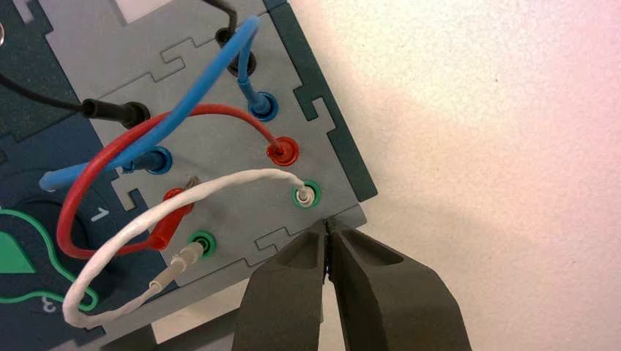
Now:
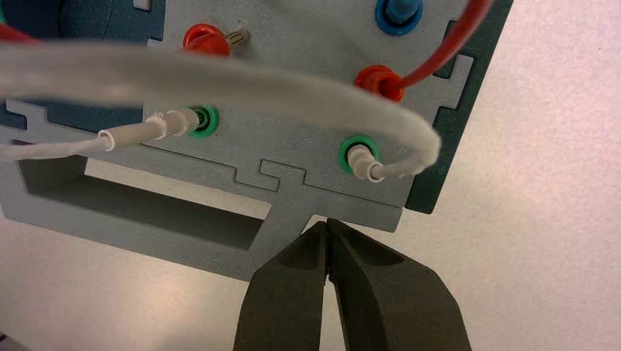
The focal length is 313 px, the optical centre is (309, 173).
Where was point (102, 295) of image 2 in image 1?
out of view
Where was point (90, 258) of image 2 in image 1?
out of view
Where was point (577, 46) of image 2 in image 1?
[365, 124]
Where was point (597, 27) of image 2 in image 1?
[373, 110]
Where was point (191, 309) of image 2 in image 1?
out of view
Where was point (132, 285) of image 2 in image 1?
out of view
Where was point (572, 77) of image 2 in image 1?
[370, 145]
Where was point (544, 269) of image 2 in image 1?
hidden
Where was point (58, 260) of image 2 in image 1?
out of view
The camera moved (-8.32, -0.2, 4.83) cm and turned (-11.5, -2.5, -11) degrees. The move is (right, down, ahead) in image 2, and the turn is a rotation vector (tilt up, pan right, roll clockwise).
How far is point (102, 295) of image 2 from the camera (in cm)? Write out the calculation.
In image 1: out of view, so can't triangulate
Depth by eye ≈ 25.6 cm
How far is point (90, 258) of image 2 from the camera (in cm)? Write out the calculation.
In image 1: out of view, so can't triangulate
Depth by eye ≈ 24.6 cm
